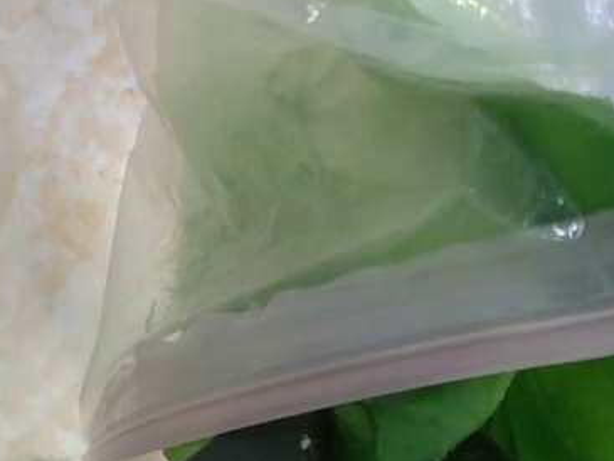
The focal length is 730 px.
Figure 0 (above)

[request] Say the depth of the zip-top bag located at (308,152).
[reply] 11.1 cm.
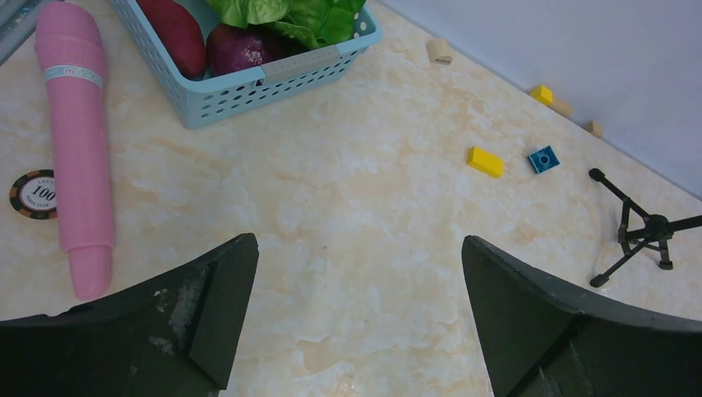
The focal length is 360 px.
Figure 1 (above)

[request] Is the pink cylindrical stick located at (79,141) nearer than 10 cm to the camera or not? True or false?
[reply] False.
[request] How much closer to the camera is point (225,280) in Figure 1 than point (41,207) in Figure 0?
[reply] 21.1 cm.
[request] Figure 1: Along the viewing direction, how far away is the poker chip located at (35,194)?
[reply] 26.7 cm.
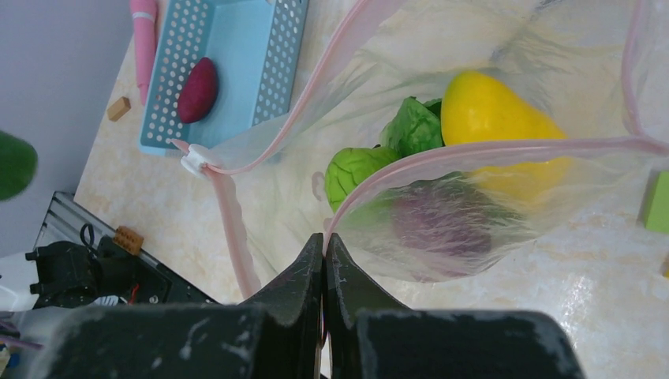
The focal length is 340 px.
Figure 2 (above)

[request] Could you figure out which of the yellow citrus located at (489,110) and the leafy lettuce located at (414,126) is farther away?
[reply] The leafy lettuce.
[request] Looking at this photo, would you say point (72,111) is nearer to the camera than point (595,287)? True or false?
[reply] False.
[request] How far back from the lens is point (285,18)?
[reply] 45.2 cm.
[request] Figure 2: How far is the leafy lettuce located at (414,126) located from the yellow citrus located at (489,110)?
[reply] 5.1 cm.
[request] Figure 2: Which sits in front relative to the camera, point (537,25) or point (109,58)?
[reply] Point (537,25).
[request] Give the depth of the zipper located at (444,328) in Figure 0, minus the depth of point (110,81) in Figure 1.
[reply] -23.3 cm.
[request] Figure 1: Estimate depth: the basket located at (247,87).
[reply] 30.9 cm.
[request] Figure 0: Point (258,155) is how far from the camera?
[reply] 11.9 cm.
